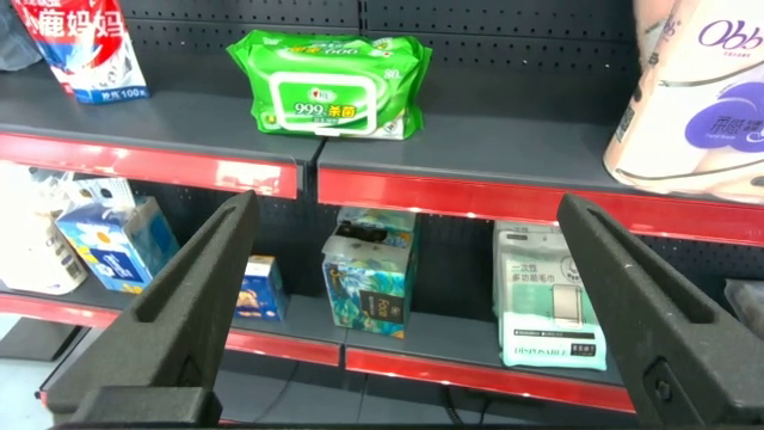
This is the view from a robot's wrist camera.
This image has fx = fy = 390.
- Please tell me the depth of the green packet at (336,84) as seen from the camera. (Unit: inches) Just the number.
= 16.2
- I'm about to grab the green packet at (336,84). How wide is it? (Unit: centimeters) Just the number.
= 11.2
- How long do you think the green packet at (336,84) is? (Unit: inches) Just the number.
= 7.2
